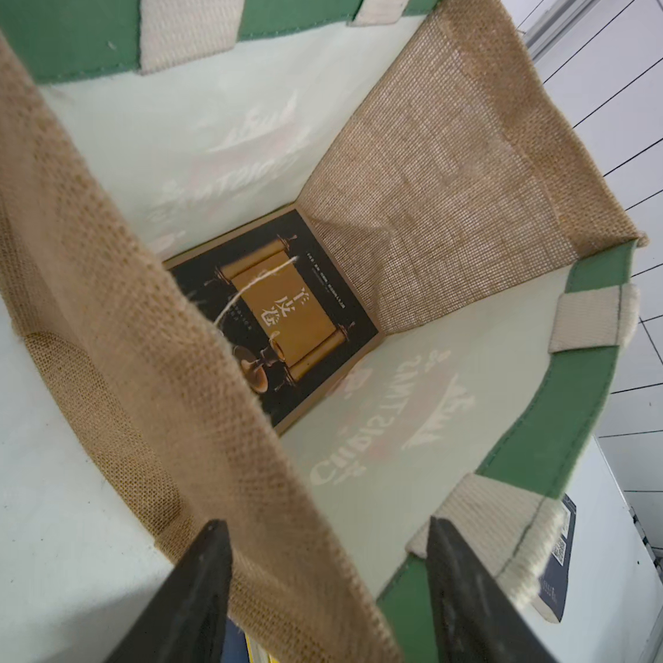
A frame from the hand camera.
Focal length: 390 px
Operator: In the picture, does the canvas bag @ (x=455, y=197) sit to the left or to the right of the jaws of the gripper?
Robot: right
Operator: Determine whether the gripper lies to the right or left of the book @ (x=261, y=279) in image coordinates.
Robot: right
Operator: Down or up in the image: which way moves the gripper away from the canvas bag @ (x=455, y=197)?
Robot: down
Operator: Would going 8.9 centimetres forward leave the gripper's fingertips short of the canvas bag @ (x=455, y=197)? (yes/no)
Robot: yes
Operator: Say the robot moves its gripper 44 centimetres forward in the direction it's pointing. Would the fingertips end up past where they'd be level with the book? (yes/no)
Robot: yes
